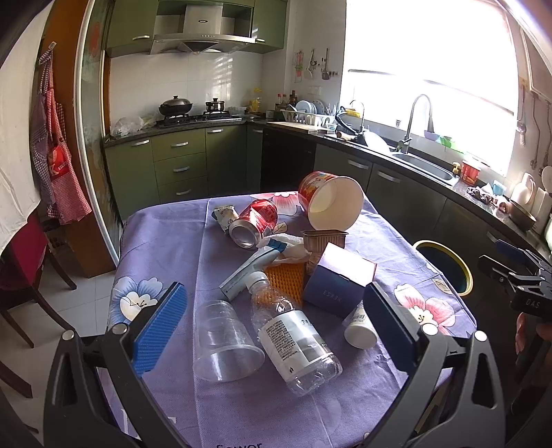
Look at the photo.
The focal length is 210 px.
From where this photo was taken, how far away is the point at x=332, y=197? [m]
Estimated at 0.44 meters.
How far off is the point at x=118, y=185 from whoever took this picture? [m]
I'd say 1.36 meters.
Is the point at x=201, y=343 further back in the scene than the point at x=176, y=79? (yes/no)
no
